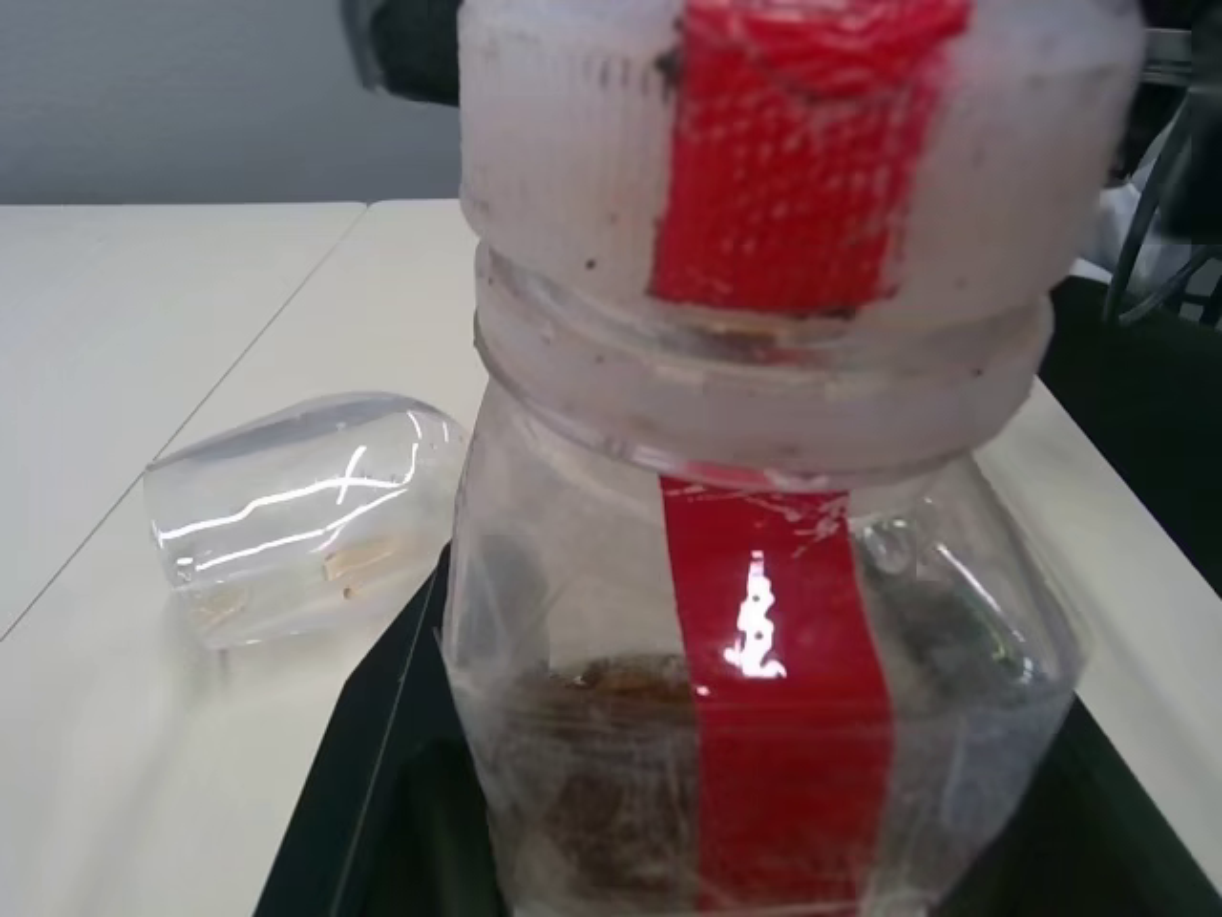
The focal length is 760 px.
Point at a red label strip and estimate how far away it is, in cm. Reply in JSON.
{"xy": [808, 100], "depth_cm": 7.6}
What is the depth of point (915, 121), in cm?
7.9
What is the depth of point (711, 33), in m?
0.07
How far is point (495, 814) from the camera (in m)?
0.07
